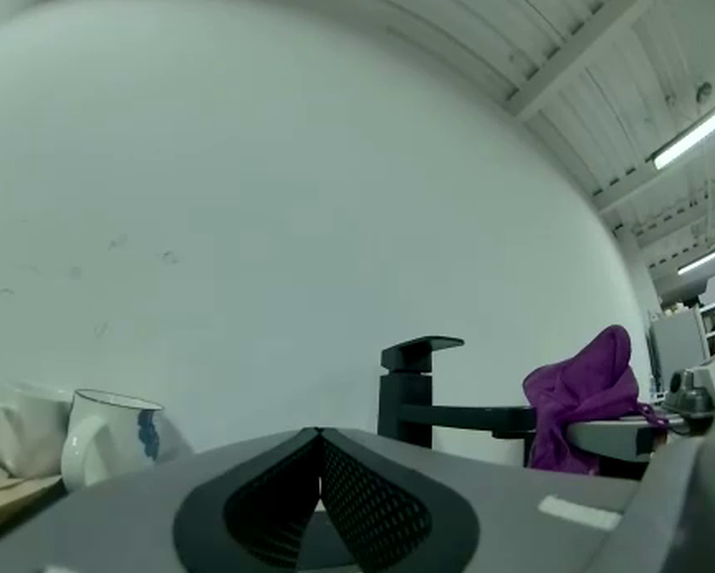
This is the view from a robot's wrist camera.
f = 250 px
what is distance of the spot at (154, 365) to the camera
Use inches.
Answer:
About 7.6 inches.
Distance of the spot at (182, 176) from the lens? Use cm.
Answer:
About 28.2 centimeters.
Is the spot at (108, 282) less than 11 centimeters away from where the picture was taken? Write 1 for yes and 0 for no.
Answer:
0
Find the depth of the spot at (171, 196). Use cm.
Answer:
About 26.4 centimeters.
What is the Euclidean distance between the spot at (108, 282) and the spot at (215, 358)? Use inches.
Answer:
About 6.0 inches.
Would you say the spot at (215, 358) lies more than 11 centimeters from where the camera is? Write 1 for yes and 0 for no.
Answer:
1
